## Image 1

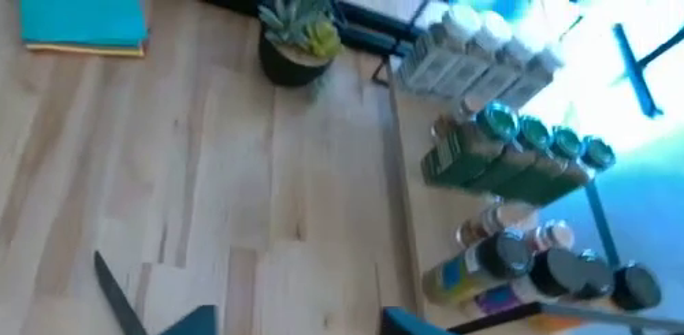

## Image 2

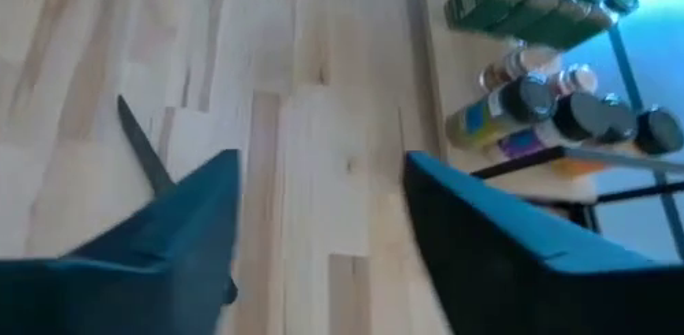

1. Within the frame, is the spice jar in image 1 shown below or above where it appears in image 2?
Below.
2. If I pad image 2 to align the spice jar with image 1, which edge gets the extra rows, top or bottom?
Top.
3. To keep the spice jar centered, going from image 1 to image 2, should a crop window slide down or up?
Up.
